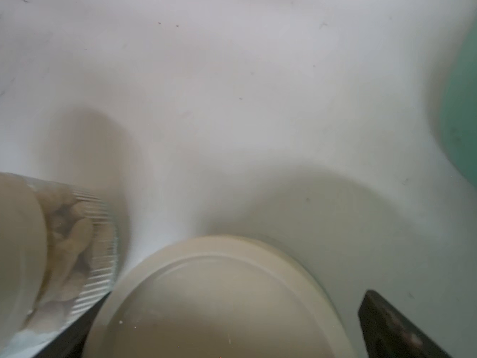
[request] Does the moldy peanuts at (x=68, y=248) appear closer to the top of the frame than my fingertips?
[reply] Yes.
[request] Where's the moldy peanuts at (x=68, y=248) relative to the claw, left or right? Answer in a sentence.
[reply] To reach the moldy peanuts at (x=68, y=248), the hand has to go left.
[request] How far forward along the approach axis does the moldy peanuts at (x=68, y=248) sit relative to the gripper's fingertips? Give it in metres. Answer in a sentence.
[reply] The along-axis distance from the fingertips to the moldy peanuts at (x=68, y=248) works out to 0.022m.
